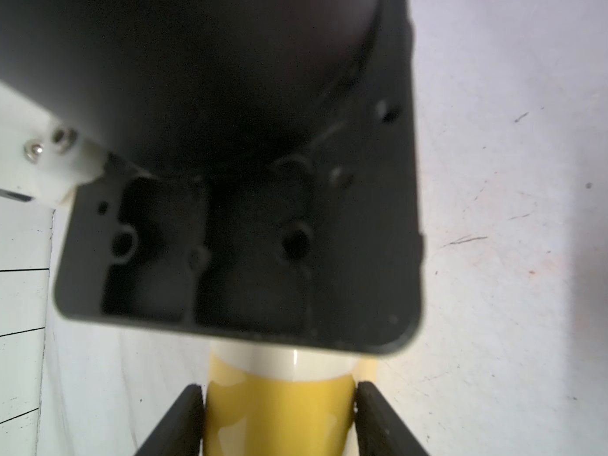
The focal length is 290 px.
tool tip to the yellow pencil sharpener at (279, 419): 2.4 cm
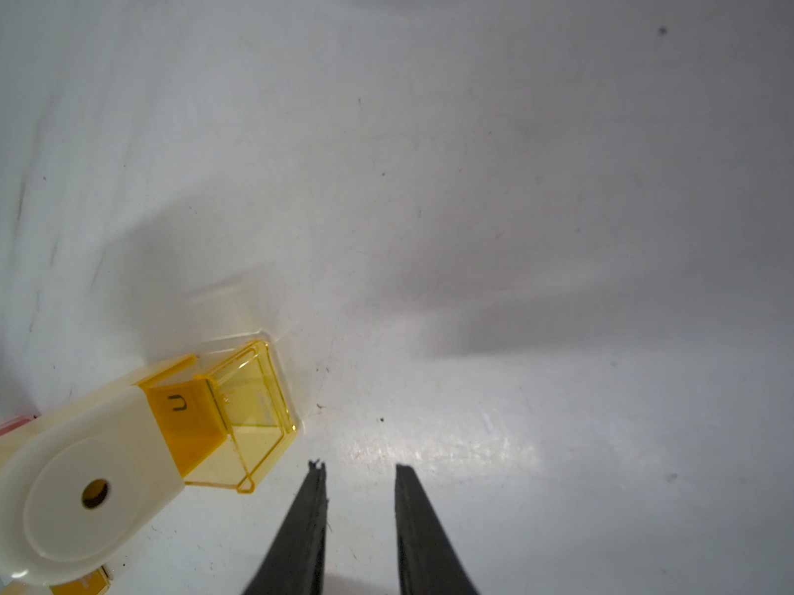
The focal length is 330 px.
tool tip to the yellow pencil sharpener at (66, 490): 9.8 cm
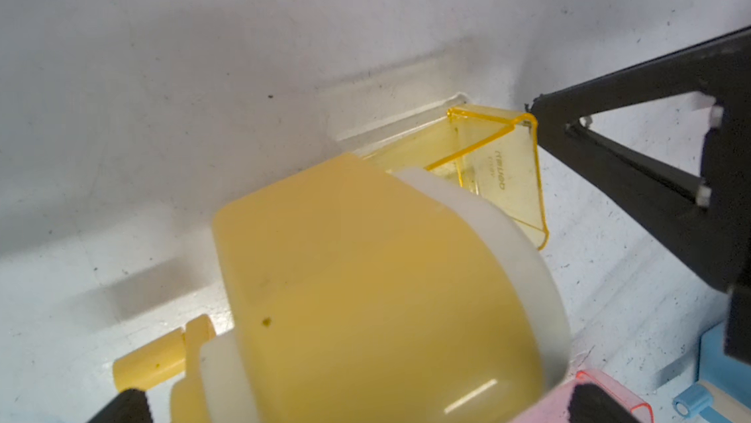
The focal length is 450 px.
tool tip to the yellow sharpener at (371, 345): 2.7 cm
